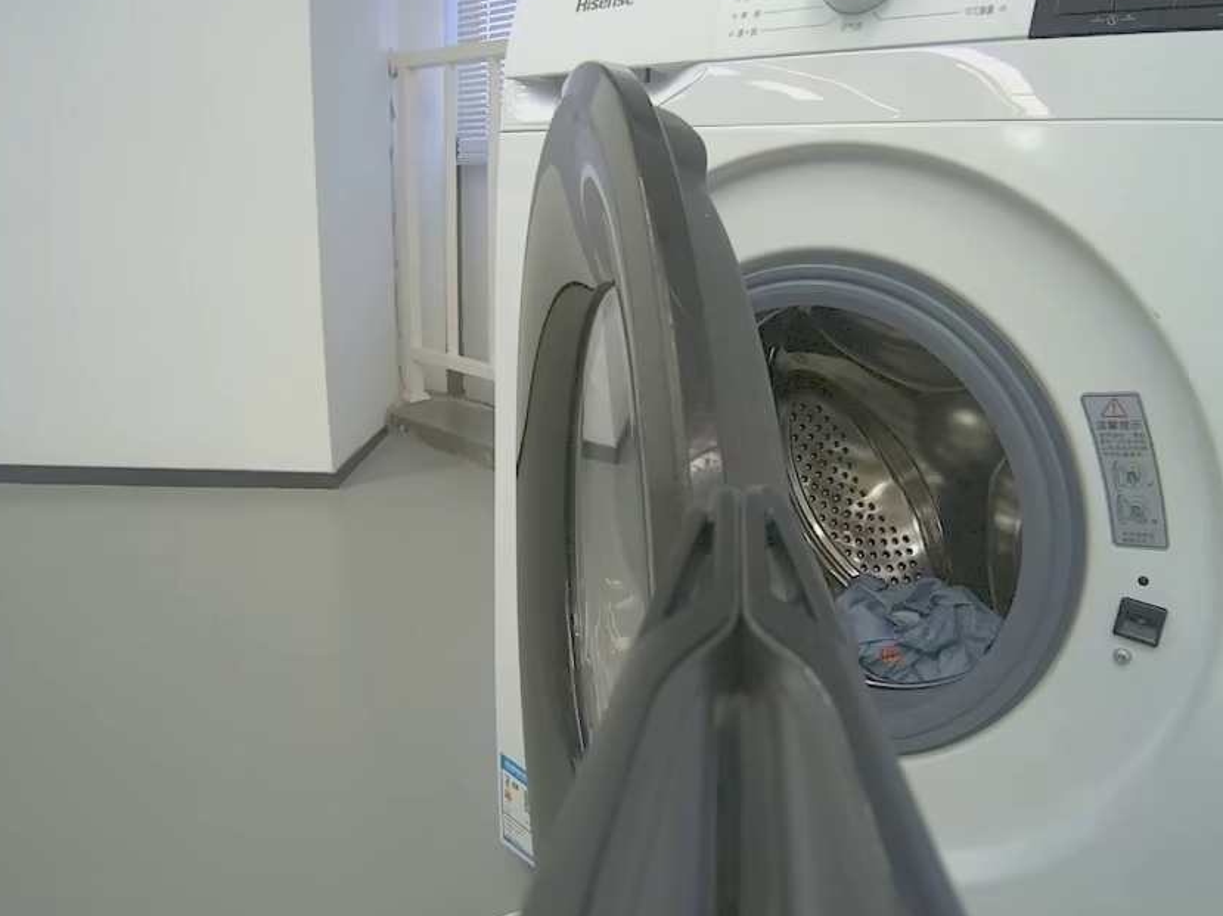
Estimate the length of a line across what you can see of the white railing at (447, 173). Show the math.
True span ≈ 69.4 cm
Endpoints: (447, 47), (447, 370)
Span in the image = 370 − 47 = 323 px
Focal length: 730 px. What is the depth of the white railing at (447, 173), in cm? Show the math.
Distance = focal length × true span / span in the image = 730 × 69.4 / 323 = 156.8 cm
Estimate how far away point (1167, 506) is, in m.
0.342
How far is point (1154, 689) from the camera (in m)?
0.357
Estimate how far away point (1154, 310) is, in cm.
32.5
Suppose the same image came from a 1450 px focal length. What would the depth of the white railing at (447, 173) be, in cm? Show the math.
Distance = focal length × true span / span in the image = 1450 × 69.4 / 323 = 311.5 cm
